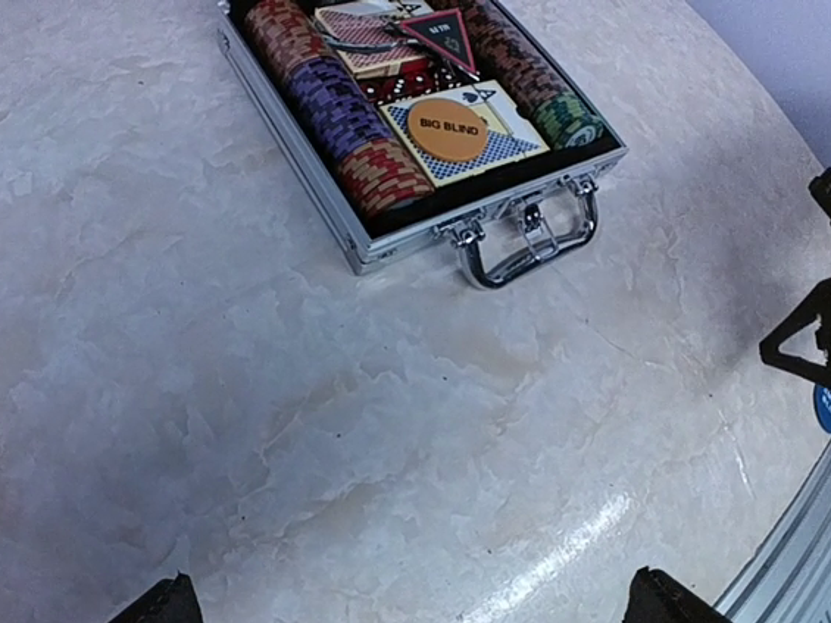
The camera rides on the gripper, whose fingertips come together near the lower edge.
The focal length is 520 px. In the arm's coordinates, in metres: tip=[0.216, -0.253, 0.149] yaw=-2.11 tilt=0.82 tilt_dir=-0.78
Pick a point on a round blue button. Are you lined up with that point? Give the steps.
Round blue button: pixel (830, 404)
Going straight down, the gripper lands at: (335, 562)
Offset right in the picture: about 0.405 m
Offset up in the picture: about 0.078 m
Picture right, in the arm's axes = (cos(yaw), sin(yaw)) = (cos(-2.11), sin(-2.11)) = (-0.513, -0.858)
Picture up, in the arm's axes = (-sin(yaw), cos(yaw)) = (0.858, -0.513)
Move = offset right * picture right + offset up * picture up = 0.405 * (-0.513, -0.858) + 0.078 * (0.858, -0.513) = (-0.141, -0.388) m
Target = tip + move = (0.216, -0.253) + (-0.141, -0.388) = (0.075, -0.641) m
Length of the move = sqrt((-0.141)^2 + (-0.388)^2) = 0.413 m
Lined up (within 0.02 m)? 0.413 >= 0.02, so no
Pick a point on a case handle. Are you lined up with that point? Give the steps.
Case handle: pixel (466, 234)
Going straight down, the gripper lands at: (335, 562)
Offset right in the picture: about 0.061 m
Offset up in the picture: about 0.160 m
Picture right, in the arm's axes = (cos(yaw), sin(yaw)) = (cos(-2.11), sin(-2.11)) = (-0.513, -0.858)
Picture up, in the arm's axes = (-sin(yaw), cos(yaw)) = (0.858, -0.513)
Move = offset right * picture right + offset up * picture up = 0.061 * (-0.513, -0.858) + 0.160 * (0.858, -0.513) = (0.106, -0.134) m
Target = tip + move = (0.216, -0.253) + (0.106, -0.134) = (0.322, -0.387) m
Length of the move = sqrt(0.106^2 + (-0.134)^2) = 0.171 m
Lined up (within 0.02 m)? 0.171 >= 0.02, so no
